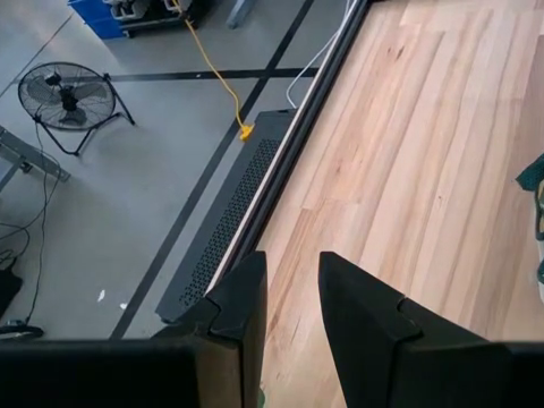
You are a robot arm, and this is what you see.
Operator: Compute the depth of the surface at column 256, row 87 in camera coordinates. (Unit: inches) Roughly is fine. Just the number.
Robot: 84
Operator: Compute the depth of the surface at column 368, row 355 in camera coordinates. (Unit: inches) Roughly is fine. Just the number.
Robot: 3
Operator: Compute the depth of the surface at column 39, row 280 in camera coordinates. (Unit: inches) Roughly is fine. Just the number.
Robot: 80
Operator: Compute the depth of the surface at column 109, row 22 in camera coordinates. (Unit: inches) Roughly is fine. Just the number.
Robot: 124
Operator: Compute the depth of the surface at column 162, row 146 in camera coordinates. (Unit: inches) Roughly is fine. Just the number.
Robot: 87
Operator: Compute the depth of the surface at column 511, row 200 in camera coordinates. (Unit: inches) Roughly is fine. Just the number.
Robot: 15
